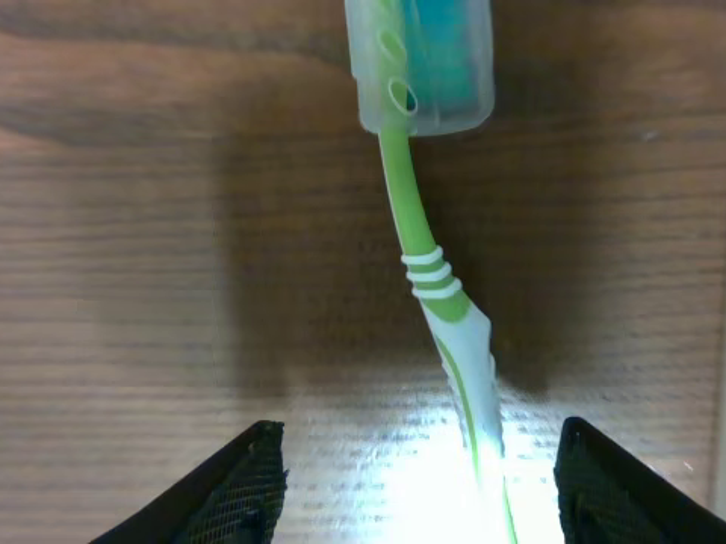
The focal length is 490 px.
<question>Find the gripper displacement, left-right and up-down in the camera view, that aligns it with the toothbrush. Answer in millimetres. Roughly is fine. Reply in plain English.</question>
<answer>In the plane perpendicular to the gripper's axis, the tool must move to align with the toothbrush by 3 millimetres to the right and 71 millimetres up.</answer>
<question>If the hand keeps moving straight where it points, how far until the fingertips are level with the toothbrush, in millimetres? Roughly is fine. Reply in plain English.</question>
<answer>Only counting the approach direction, the toothbrush is forward of the fingertip plane by 24 millimetres.</answer>
